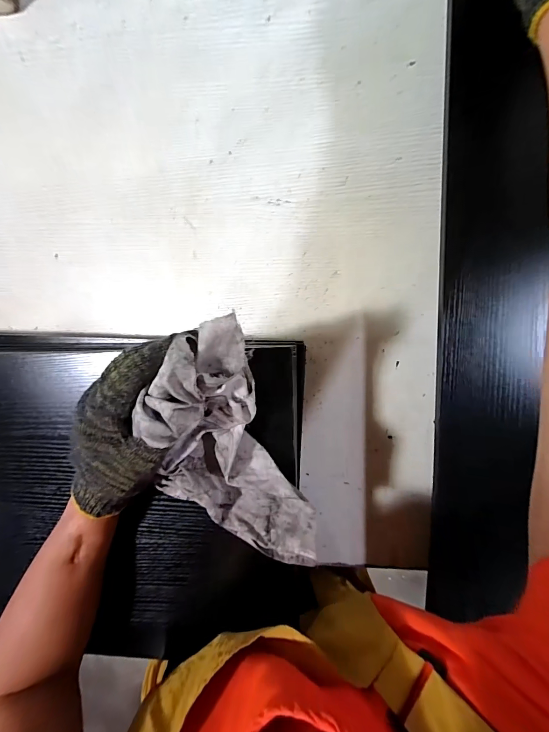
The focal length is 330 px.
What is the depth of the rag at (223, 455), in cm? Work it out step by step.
Opposite edges: (201, 323), (299, 565)
Physical span ≈ 20.6 cm
Span in pixels = √((299 - 201)² + (565 - 323)²) = 261 px
Distance = focal length · physical span / span in pixels = 330 · 20.6 / 261 = 26.0 cm
